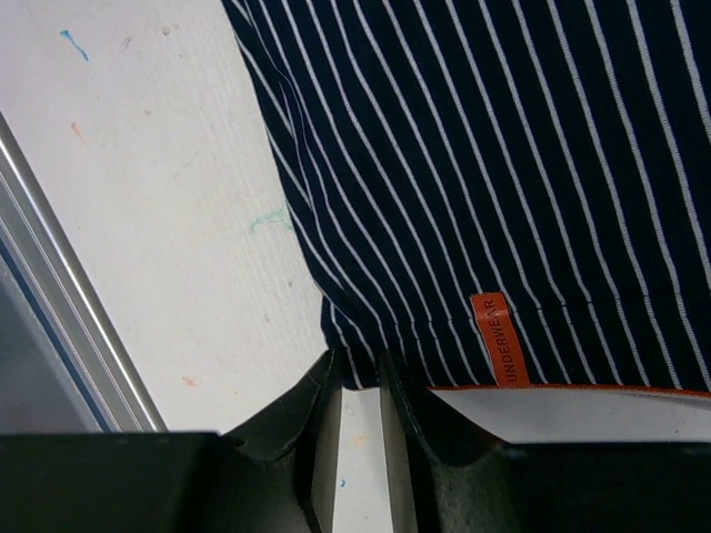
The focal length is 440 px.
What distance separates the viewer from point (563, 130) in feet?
0.31

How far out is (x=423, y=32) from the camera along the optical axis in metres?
0.10

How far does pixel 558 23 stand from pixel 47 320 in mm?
320

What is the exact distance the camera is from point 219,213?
0.17 m

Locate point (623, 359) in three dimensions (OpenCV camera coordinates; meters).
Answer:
(0.064, 0.021, 0.106)

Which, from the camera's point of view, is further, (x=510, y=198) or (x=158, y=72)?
(x=158, y=72)

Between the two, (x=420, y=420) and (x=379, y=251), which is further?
(x=379, y=251)

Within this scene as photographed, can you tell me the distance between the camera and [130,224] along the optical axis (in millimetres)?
201

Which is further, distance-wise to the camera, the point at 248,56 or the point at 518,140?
the point at 248,56

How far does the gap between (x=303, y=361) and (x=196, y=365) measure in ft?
0.25

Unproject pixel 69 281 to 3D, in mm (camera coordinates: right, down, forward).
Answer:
(-170, 5, 248)

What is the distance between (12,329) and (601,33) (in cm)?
38.8

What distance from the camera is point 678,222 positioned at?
91 mm

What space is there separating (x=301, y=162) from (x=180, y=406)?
184 millimetres

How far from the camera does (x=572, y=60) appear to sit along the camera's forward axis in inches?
3.54

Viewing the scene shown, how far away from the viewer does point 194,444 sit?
3.4cm

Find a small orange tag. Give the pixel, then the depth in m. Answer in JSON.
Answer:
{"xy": [492, 340], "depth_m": 0.121}

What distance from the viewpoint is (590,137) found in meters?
0.09
